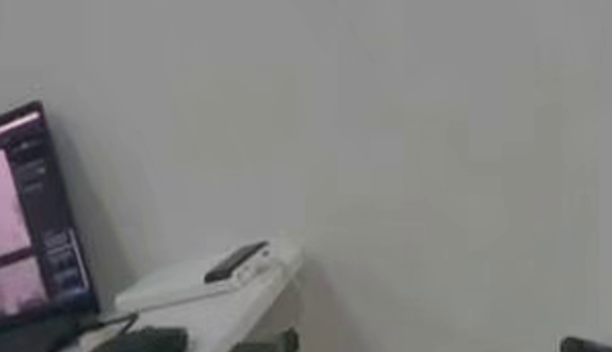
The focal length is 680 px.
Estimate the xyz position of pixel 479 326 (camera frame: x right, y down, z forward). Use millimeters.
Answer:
(189, 163, 709)

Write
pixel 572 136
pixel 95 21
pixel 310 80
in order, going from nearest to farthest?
pixel 572 136
pixel 310 80
pixel 95 21

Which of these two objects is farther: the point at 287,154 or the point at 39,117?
the point at 39,117

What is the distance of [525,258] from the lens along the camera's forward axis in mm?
675

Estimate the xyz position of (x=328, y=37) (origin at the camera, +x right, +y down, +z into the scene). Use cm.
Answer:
(2.5, -14.0, 68.8)

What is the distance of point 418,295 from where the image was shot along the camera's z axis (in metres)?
0.723

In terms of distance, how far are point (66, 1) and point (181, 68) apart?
148mm

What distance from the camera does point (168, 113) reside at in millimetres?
767

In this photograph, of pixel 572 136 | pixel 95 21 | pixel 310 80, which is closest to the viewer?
pixel 572 136

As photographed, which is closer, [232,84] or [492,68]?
[492,68]

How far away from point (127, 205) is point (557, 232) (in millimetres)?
484

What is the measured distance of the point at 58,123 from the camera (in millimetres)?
816

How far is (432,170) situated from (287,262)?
0.179m

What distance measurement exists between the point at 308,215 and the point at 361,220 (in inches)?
2.35

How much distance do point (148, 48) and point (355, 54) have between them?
0.753 ft

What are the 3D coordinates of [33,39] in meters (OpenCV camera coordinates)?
(-0.298, -0.151, 0.801)

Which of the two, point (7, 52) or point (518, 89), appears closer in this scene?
point (518, 89)

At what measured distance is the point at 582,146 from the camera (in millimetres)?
630

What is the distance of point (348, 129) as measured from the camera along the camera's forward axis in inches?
27.73

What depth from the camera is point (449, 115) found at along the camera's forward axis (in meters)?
0.666

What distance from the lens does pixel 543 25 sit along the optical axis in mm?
616

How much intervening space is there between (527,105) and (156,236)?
1.459 ft

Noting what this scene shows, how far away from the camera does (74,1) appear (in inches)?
30.37
